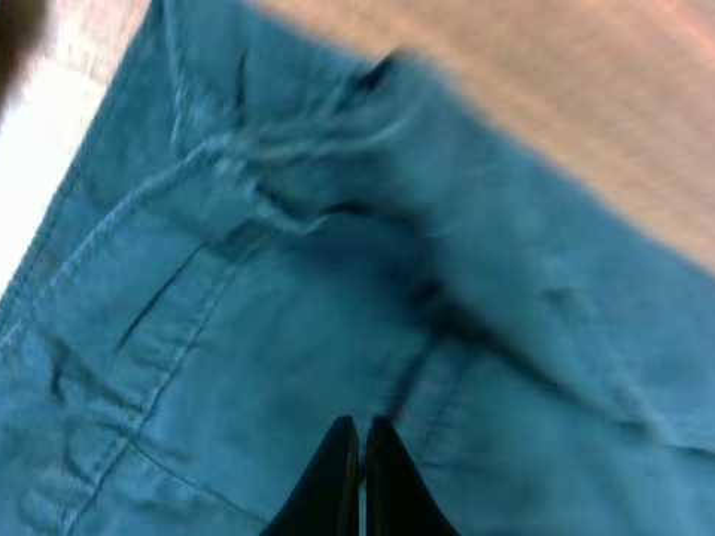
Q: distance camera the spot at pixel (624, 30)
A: About 226 millimetres from the camera.
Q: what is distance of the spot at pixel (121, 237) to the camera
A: The spot at pixel (121, 237) sits about 144 millimetres away.
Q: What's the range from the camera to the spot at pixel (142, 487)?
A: Maybe 146 millimetres.
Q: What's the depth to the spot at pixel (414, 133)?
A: Around 183 millimetres.
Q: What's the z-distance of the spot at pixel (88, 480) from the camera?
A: I'd say 141 millimetres.
